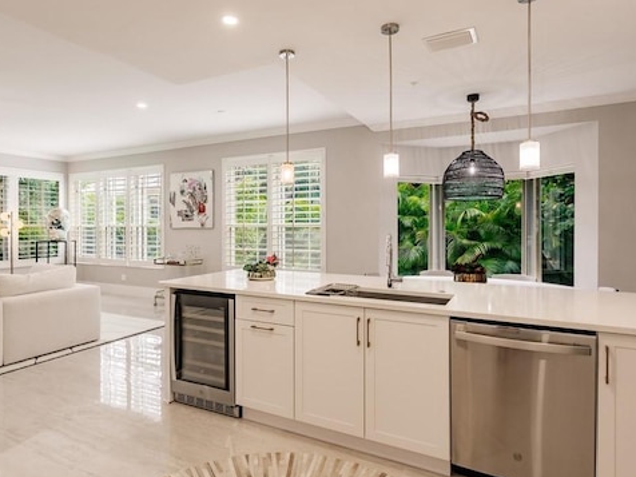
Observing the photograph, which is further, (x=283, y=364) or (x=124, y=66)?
(x=124, y=66)

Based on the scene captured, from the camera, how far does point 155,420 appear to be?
2.87 m

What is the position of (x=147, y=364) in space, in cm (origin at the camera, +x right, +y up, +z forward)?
(-169, -124, 400)

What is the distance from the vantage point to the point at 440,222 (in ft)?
19.8

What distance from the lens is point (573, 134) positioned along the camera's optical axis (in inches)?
187

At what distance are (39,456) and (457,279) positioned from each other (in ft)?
10.4

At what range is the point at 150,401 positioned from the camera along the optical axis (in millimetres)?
3178

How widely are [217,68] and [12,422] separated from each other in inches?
116

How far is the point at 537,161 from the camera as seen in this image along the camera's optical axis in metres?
2.59

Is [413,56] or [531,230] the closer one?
[413,56]

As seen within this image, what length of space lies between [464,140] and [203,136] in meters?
4.12

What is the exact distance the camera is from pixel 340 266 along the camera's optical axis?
5812mm

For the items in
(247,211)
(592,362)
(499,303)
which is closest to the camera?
(592,362)

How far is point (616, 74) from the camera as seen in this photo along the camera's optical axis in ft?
11.7

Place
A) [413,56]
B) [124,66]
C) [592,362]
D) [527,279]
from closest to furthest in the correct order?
[592,362] → [413,56] → [124,66] → [527,279]

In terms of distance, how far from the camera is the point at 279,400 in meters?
2.71

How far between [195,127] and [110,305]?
333 cm

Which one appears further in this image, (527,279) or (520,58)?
(527,279)

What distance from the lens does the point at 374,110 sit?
4597 millimetres

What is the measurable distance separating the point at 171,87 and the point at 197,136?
2.52 meters

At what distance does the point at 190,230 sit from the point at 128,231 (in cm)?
160

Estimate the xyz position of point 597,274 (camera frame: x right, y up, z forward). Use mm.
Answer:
(2924, -375, 4400)

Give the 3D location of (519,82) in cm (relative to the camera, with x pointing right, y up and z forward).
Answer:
(179, 140, 370)
